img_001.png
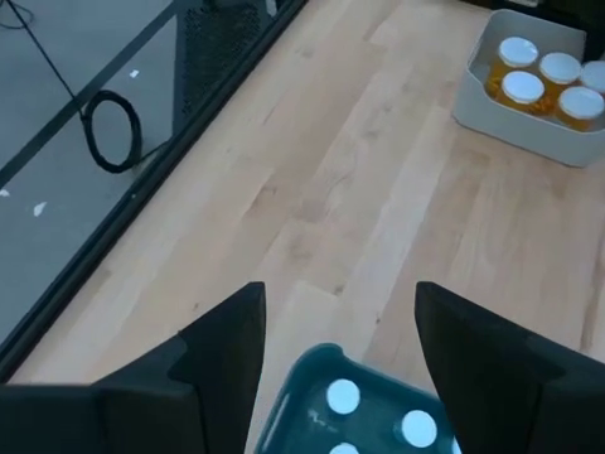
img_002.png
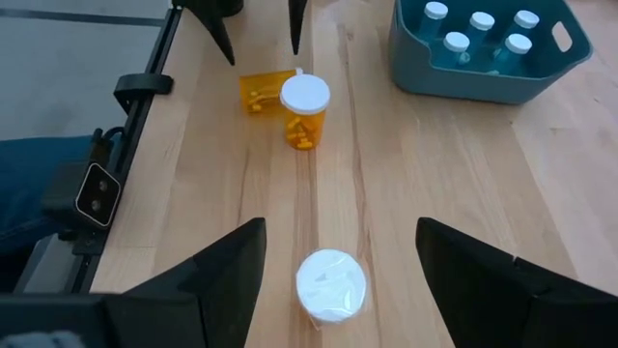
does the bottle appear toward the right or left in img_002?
right
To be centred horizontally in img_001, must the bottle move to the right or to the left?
left
